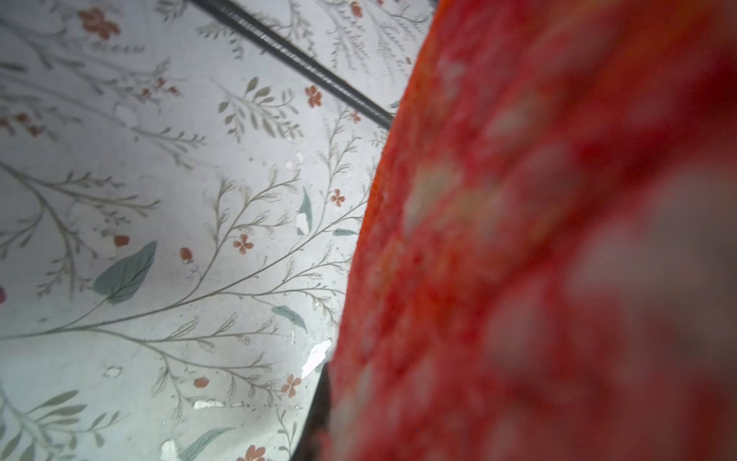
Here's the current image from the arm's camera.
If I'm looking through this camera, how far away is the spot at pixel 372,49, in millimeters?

250 mm

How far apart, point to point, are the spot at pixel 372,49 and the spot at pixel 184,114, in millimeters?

183 mm

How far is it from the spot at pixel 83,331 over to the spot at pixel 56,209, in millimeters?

56 mm

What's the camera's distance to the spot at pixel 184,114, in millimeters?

153 mm

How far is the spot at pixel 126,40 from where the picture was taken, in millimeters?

139 mm

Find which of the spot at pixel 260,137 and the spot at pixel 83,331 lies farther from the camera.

the spot at pixel 260,137

